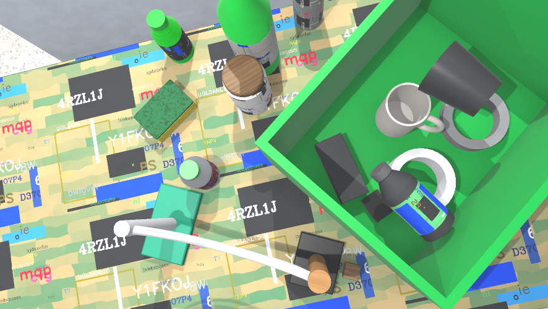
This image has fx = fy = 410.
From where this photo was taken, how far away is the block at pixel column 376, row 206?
689 mm
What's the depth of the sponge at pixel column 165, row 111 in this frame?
727 mm
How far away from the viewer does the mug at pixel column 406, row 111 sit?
719 mm
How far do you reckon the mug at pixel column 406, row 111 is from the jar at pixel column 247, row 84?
288 mm
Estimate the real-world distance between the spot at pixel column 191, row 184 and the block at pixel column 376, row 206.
306 mm
